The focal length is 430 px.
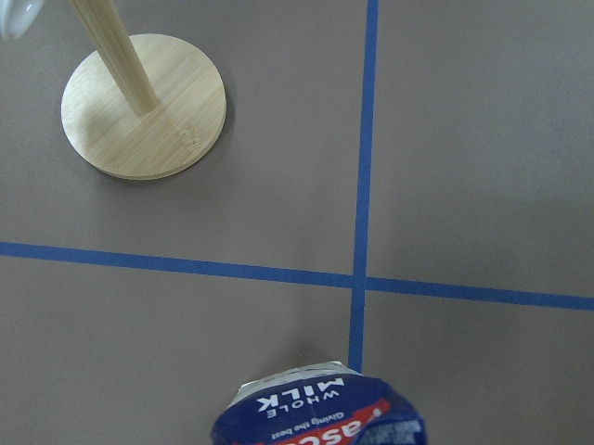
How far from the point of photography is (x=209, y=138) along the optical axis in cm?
33.8

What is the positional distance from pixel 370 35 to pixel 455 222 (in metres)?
0.182

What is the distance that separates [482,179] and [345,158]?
0.113m

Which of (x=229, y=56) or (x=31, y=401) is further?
(x=229, y=56)

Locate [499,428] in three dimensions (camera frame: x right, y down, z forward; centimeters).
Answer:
(14.2, 14.4, 30.3)

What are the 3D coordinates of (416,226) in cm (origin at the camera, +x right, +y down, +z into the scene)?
(9.3, 0.1, 33.9)

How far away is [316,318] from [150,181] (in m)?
0.166

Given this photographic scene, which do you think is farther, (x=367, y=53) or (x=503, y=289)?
(x=367, y=53)

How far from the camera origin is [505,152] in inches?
14.17

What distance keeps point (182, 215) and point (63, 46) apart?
18.6 centimetres

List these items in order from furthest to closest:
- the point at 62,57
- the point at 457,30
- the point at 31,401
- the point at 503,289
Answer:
the point at 457,30, the point at 62,57, the point at 503,289, the point at 31,401

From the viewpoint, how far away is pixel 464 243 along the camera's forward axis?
337 mm

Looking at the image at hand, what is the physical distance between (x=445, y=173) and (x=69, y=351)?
31.5cm

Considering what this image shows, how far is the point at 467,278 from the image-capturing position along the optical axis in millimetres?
330

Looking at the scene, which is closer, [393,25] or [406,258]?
[406,258]

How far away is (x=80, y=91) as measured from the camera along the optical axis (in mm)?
343

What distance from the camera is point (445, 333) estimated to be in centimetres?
31.8

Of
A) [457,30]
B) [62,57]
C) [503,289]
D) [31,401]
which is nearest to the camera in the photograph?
[31,401]

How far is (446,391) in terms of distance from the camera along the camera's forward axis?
308 millimetres

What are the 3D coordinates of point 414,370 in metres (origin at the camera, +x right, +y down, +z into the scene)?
(0.084, 0.105, 0.311)

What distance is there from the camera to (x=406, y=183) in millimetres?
348

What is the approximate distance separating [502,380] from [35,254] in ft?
1.162

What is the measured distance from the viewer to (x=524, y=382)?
1.022 feet
